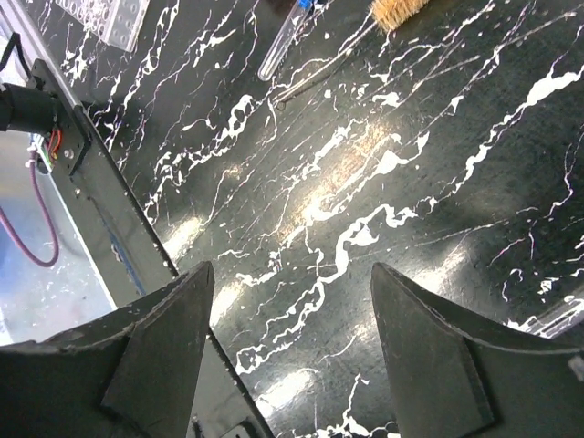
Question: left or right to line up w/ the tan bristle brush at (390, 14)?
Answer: Right, judging by the image.

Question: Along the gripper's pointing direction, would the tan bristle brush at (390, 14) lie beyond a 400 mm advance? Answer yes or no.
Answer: No.

